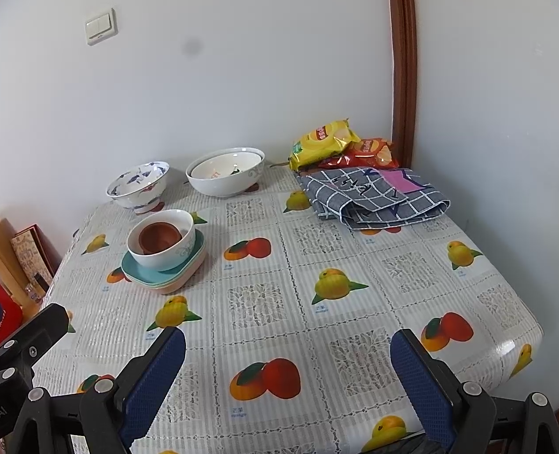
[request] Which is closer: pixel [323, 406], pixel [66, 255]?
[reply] pixel [323, 406]
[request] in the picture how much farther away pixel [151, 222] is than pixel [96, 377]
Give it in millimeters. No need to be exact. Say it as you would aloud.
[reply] one hundred seventy-seven millimetres
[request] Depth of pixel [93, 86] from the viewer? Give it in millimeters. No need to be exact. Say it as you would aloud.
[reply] five hundred forty-two millimetres
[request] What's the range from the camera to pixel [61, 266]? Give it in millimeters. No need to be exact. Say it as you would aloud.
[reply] four hundred ninety-seven millimetres
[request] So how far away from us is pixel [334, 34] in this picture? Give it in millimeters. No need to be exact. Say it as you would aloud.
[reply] five hundred ninety-seven millimetres
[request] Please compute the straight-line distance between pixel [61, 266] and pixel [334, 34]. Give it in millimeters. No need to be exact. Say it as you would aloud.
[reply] nine hundred fifteen millimetres
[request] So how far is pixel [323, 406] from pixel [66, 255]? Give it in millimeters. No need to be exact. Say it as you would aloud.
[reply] six hundred sixty-eight millimetres
